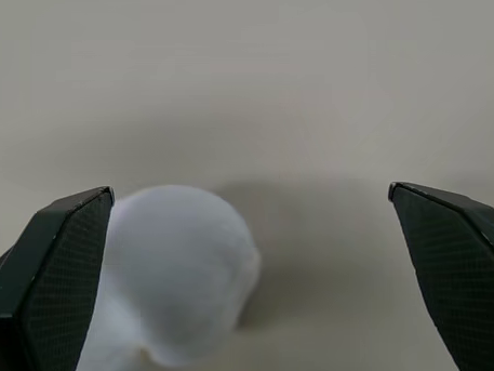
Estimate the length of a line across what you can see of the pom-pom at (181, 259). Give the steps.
Real size ≈ 4.6 cm
Edge pixels: (158, 364), (197, 189)
Apparent size = sqrt((197 - 158)^2 + (364 - 189)^2) = 179 px
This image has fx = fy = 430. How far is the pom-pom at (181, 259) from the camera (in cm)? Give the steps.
Distance from the camera = focal length * real size / apparent size = 430 * 4.6 / 179 = 11.1 cm
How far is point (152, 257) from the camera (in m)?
0.105
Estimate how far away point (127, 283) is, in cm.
10.4
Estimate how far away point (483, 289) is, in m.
0.069
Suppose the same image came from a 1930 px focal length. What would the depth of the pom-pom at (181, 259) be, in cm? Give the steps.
Distance from the camera = focal length * real size / apparent size = 1930 * 4.6 / 179 = 49.6 cm
